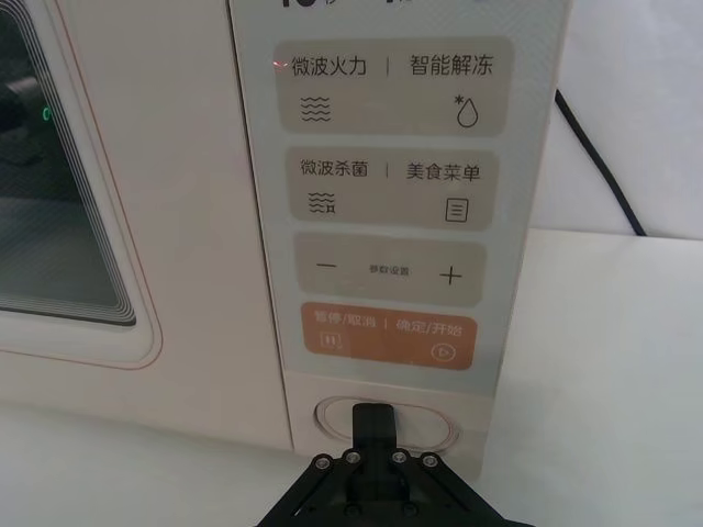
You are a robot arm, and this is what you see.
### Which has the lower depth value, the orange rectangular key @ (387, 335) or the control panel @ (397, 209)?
control panel

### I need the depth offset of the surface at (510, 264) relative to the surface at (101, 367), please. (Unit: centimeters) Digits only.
-6.8

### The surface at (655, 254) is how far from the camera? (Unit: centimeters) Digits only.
37.7

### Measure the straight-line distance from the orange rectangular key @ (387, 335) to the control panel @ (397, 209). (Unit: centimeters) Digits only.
4.7

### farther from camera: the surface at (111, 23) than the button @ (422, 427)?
no

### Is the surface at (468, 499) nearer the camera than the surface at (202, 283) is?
yes

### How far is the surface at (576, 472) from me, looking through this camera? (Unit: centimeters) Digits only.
20.4

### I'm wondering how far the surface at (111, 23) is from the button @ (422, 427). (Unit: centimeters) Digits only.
16.9

